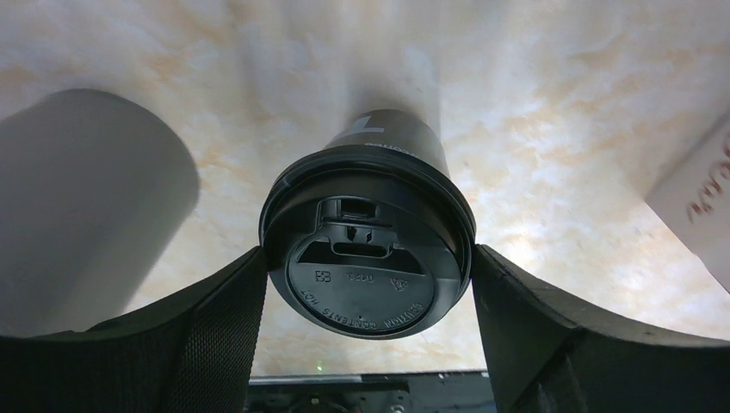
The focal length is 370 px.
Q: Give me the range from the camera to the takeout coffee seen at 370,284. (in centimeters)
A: 14.0 centimetres.
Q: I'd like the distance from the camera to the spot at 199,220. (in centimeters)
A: 26.9 centimetres.
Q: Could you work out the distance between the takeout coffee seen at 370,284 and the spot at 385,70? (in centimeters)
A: 12.0 centimetres.
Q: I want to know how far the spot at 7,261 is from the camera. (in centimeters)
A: 13.1 centimetres.
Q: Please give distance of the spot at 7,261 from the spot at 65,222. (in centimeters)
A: 2.6 centimetres.
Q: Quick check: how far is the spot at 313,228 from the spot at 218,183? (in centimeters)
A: 14.9 centimetres.
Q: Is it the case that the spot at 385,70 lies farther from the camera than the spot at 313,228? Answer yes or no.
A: Yes.
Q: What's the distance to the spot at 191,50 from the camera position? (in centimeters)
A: 19.8 centimetres.
